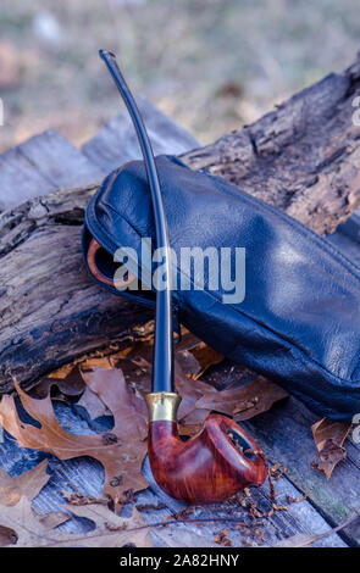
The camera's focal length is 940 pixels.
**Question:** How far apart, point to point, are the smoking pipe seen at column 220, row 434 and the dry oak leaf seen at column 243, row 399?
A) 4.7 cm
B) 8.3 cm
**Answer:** B

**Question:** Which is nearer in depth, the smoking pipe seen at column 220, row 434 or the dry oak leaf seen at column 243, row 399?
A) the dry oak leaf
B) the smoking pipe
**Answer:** B

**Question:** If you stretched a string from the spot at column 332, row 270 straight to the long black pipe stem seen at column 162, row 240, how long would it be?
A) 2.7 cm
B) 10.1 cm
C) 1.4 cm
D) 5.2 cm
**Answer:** B

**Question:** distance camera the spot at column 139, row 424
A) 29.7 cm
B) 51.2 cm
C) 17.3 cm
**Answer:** B

